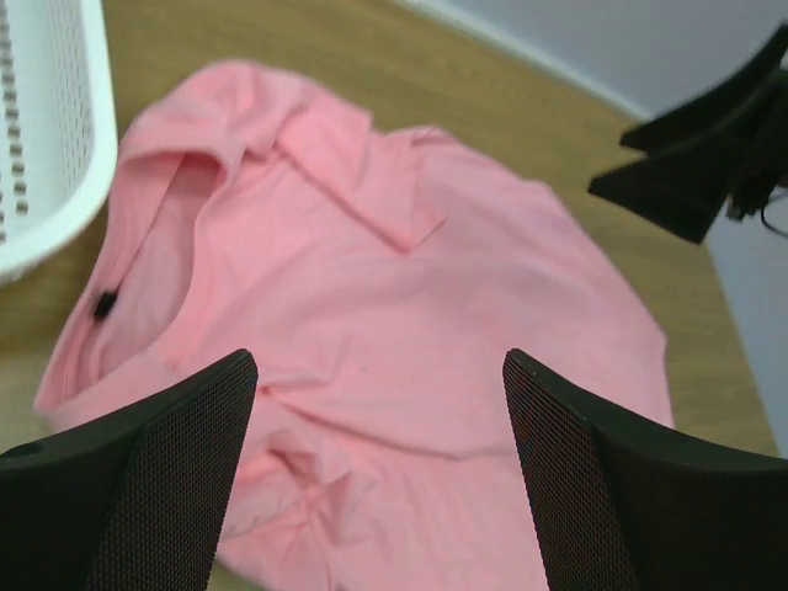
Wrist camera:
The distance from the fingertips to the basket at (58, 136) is 0.251 m.
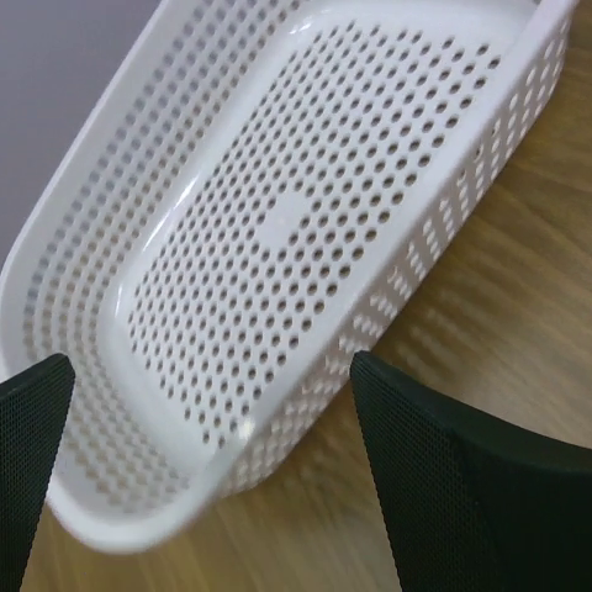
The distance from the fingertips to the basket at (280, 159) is 0.198 m.
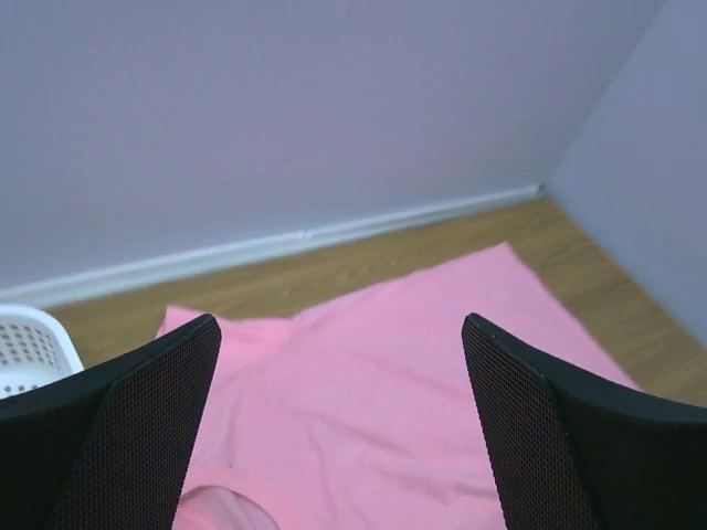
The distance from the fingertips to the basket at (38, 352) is 0.447 m.
